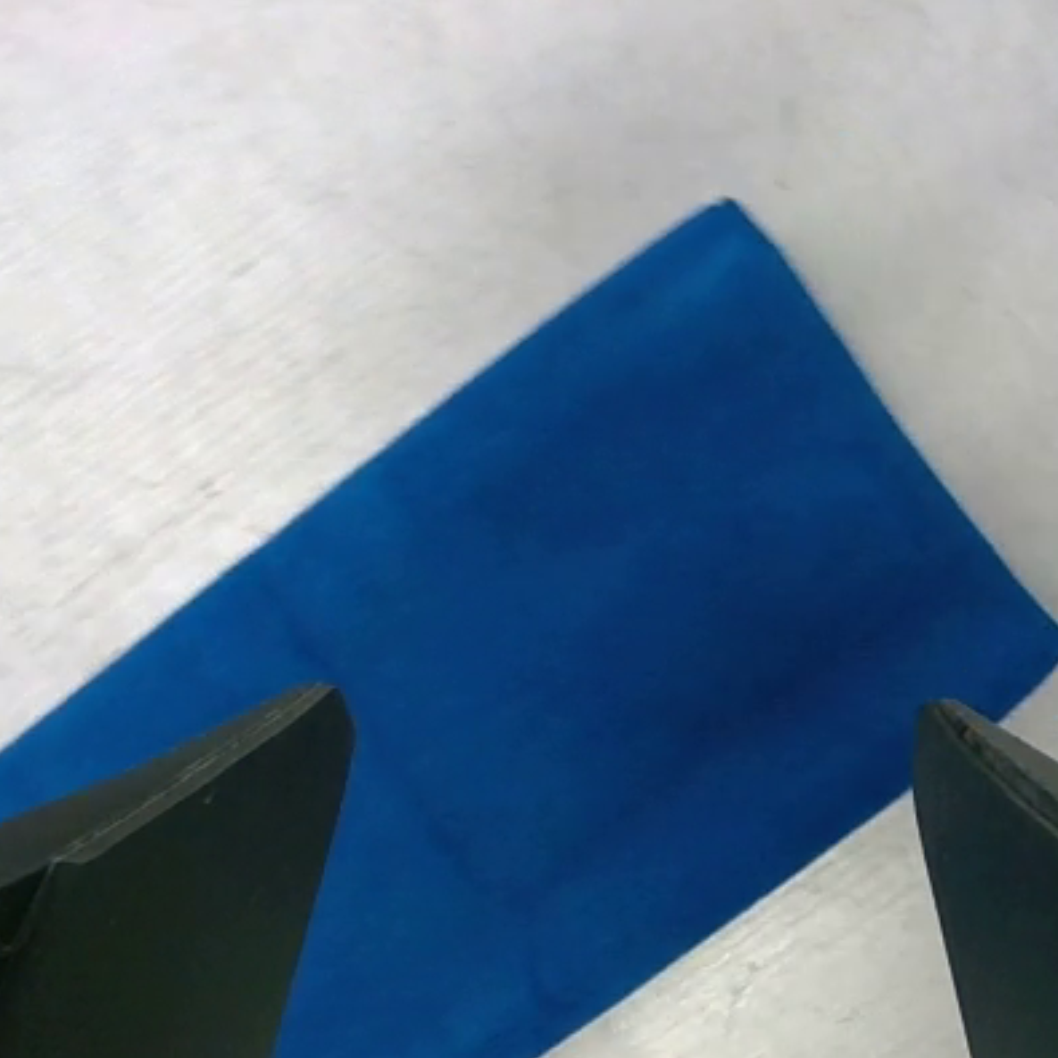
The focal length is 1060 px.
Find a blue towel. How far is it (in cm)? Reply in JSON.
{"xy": [641, 606], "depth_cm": 27.6}
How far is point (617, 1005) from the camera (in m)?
0.287
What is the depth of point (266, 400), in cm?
28.4
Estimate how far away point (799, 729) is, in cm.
27.7
